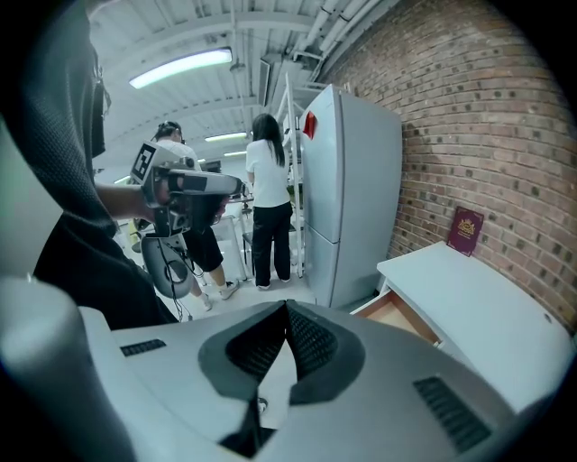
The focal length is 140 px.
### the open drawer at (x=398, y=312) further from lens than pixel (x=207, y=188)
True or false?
true

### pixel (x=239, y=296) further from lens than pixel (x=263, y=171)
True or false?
true

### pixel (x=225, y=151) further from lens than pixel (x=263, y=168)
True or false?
true

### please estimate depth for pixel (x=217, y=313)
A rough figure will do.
approximately 105 centimeters

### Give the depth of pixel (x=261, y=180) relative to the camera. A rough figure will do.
approximately 95 centimeters

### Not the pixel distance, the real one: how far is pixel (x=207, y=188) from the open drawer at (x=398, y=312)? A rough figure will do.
approximately 78 centimeters

